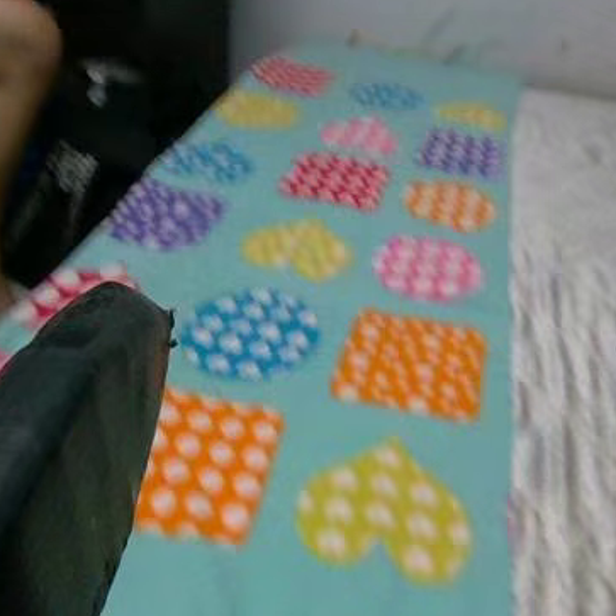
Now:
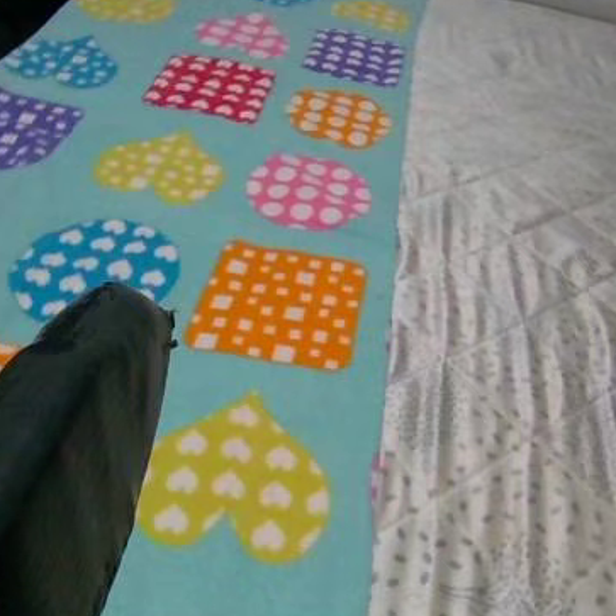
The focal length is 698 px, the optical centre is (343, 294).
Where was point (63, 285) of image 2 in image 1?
[223, 345]
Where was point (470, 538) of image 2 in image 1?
[602, 571]
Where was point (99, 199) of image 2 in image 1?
[247, 274]
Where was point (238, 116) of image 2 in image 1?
[360, 205]
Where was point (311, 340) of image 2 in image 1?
[441, 394]
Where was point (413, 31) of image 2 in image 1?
[509, 129]
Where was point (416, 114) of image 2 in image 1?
[518, 201]
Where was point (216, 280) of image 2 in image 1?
[352, 342]
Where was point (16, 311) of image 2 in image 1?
[188, 366]
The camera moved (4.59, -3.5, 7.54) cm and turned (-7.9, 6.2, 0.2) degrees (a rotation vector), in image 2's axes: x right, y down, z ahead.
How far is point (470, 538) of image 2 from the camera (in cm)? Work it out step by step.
In image 1: (602, 571)
Lens distortion: small
Corrected for the turn = (602, 571) rotated by (7.9, -6.2, -0.2) degrees = (511, 457)
Shift in y = 457 - 538 = -81 px
Pixels from centre = 457 - 294 = 163 px
Depth = (focal length · move down - pixels from centre · move ahead) / shift = (698 · (-3.5) - 163 · 7.54) / (-81) = (-2443 - 1229.02) / (-81) = -3672.02 / (-81) = 45.3 cm
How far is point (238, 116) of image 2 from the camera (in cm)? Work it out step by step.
In image 1: (360, 205)
Lens distortion: small
Corrected for the turn = (360, 205) rotated by (7.9, -6.2, -0.2) degrees = (283, 104)
Shift in x = 283 - 238 = 45 px
Pixels from centre = 283 - 343 = -60 px
Depth = (focal length · move right - pixels from centre · move ahead) / shift = (698 · 4.59 - (-60) · 7.54) / 45 = (3203.82 - (-452.4)) / 45 = 3656.22 / 45 = 81.2 cm
